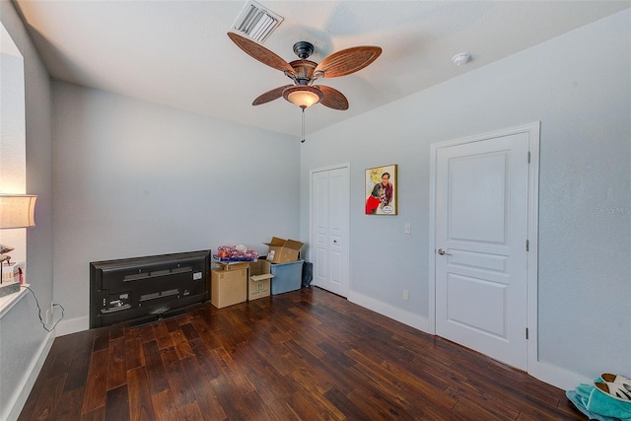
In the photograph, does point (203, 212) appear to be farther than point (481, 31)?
Yes

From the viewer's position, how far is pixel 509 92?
2162mm

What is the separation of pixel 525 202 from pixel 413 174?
108 centimetres

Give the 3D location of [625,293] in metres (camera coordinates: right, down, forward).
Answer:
(2.10, 0.56, 1.67)

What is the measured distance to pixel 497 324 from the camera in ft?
7.40

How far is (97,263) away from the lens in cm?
278

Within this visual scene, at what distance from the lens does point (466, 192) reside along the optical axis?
245 centimetres

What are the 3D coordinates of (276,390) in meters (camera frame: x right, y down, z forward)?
(-0.29, 1.36, 1.84)

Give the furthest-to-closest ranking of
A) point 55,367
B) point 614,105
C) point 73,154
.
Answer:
1. point 73,154
2. point 55,367
3. point 614,105

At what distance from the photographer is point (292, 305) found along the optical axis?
3.46 meters

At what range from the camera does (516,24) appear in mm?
1762

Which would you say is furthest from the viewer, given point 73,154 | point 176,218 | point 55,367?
point 176,218

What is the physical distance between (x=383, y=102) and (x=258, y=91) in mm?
1521

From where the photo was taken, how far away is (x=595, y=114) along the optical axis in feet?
5.80

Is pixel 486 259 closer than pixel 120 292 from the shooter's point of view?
Yes

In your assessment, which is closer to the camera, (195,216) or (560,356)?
(560,356)

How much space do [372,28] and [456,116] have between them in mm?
1305

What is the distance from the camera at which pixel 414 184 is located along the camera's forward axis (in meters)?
2.87

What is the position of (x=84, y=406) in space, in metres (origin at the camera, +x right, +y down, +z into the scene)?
(-1.57, 1.33, 1.67)

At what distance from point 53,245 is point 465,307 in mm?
4310

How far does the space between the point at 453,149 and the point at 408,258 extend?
1.31 metres

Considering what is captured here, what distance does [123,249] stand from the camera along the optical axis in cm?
298

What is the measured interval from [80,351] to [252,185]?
2.76 metres
